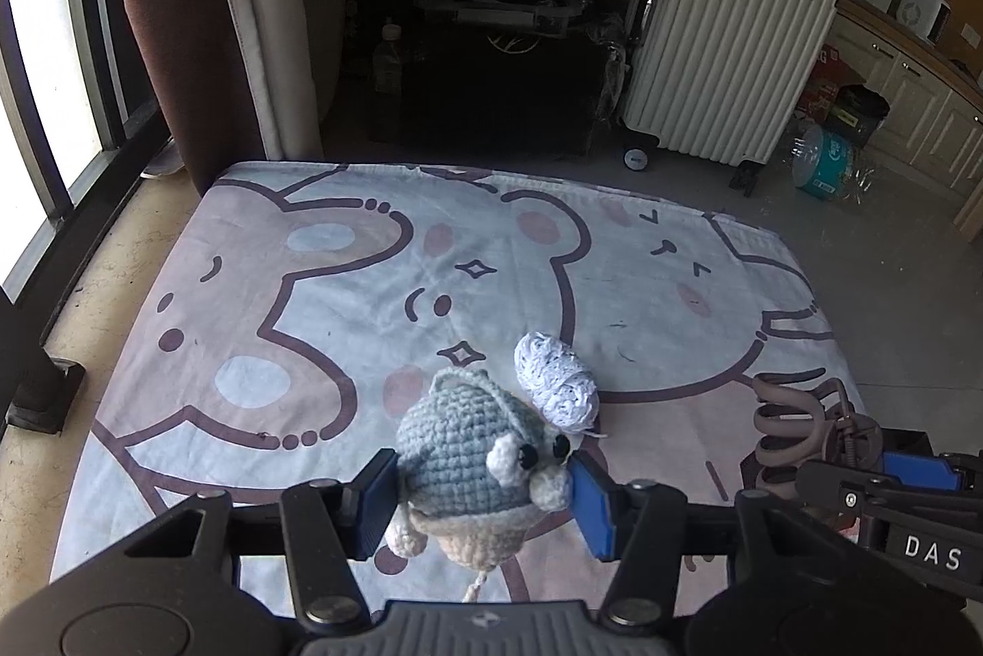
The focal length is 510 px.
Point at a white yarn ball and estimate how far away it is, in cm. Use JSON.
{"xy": [559, 385], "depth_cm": 35.7}
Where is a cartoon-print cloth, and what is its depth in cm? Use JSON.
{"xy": [312, 295], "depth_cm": 42.6}
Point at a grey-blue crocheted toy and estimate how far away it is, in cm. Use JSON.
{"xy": [483, 471], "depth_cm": 13.3}
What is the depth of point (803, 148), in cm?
101.1
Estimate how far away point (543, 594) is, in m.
0.297
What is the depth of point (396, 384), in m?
0.378
